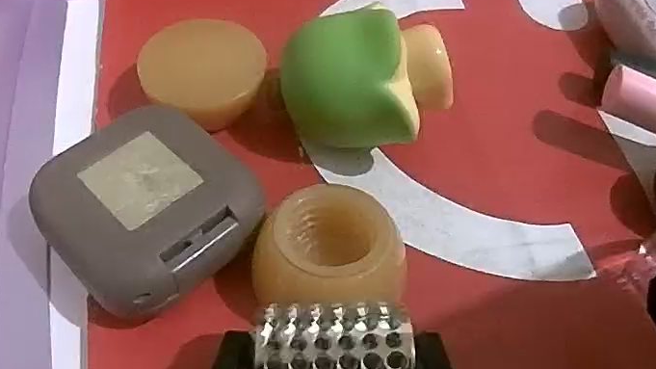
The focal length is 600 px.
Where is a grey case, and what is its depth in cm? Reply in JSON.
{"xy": [170, 225], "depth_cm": 12.8}
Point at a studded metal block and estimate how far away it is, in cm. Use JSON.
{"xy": [325, 365], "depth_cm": 10.6}
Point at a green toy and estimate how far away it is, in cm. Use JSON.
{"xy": [357, 82], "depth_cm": 15.1}
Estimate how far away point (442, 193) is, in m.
0.169
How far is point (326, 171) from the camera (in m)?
0.168
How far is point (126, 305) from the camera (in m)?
0.123
